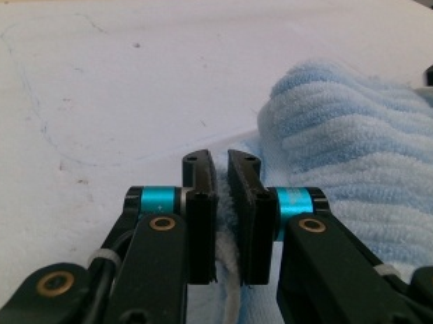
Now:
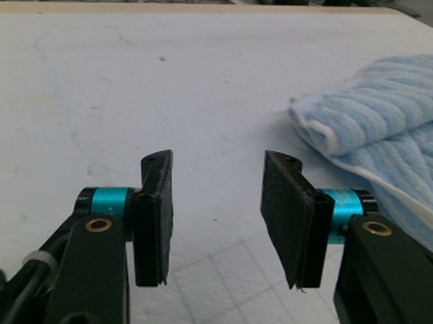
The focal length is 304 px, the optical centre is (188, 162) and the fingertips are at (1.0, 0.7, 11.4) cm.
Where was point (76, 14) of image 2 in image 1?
[44, 3]
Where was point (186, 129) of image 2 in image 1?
[163, 116]
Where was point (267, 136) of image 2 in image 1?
[247, 119]
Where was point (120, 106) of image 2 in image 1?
[94, 97]
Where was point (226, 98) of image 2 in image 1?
[205, 83]
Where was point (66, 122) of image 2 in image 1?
[36, 116]
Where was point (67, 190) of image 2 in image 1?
[38, 188]
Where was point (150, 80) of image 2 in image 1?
[124, 68]
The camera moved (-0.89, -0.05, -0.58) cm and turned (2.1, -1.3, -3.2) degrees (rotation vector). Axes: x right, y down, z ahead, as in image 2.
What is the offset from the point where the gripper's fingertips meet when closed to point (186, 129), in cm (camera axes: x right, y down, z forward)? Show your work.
Match in image 1: (163, 116)
Lens distortion: small
Without the rotation = (163, 116) rotated by (-2.1, 1.3, 3.2) degrees = (172, 126)
Parallax in x = 172 - 186 = -14 px
Pixels from centre = 172 - 188 = -16 px
Depth = (focal length · move right - pixels from centre · move ahead) / parallax = (304 · (-0.89) - (-16) · (-0.58)) / (-14) = (-270.56 - 9.28) / (-14) = -279.84 / (-14) = 20.0 cm
Right of the camera = (x - centre x) · depth / focal length = (186 - 188) · 20.0 / 304 = -0.1 cm
Down from the camera = (y - centre y) · depth / focal length = (129 - 162) · 20.0 / 304 = -2.2 cm
Offset = (right, down, depth) - fingertips = (-0.1, -2.2, 20.0) - (1.0, 0.7, 11.4) = (-1.1, -2.9, 8.6) cm
Would closing now pinch that exact spot? no
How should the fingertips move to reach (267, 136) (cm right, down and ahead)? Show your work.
Match in image 1: (247, 119)
Lens distortion: small
Without the rotation = (247, 119) rotated by (-2.1, 1.3, 3.2) degrees = (256, 134)
Parallax in x = 256 - 267 = -11 px
Pixels from centre = 256 - 188 = 68 px
Depth = (focal length · move right - pixels from centre · move ahead) / parallax = (304 · (-0.89) - 68 · (-0.58)) / (-11) = (-270.56 - (-39.44)) / (-11) = -231.12 / (-11) = 21.0 cm
Right of the camera = (x - centre x) · depth / focal length = (267 - 188) · 21.0 / 304 = 5.5 cm
Down from the camera = (y - centre y) · depth / focal length = (136 - 162) · 21.0 / 304 = -1.8 cm
Offset = (right, down, depth) - fingertips = (5.5, -1.8, 21.0) - (1.0, 0.7, 11.4) = (4.5, -2.5, 9.6) cm
Would closing now pinch that exact spot? no
